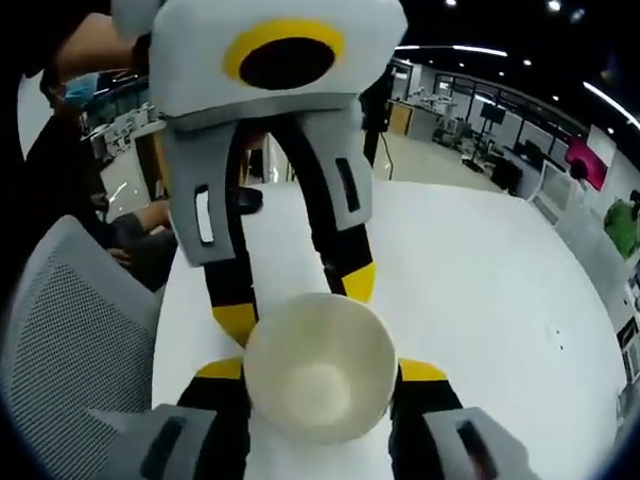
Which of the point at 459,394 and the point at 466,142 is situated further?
the point at 466,142

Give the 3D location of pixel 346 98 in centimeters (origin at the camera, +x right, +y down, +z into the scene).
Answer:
(1.1, -5.6, 7.5)

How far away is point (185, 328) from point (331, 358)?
0.193m

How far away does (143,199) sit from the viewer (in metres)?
1.365

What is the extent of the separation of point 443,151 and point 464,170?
872 millimetres

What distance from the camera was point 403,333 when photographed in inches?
8.66

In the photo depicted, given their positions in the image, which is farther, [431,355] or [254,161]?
[254,161]

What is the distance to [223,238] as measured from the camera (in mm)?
87

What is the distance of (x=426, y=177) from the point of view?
231.0 cm

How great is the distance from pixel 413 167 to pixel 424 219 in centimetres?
248.3

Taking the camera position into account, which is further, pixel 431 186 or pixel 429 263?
pixel 431 186

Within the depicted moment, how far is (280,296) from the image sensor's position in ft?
0.805

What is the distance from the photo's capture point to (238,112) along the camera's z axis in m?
0.066

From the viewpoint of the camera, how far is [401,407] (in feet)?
0.198

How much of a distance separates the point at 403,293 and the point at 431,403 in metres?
0.216

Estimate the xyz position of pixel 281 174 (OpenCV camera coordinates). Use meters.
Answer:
(-0.355, -0.612, 2.007)

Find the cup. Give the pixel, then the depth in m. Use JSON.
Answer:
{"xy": [318, 366], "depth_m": 0.085}

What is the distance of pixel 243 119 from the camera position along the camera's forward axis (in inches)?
3.04
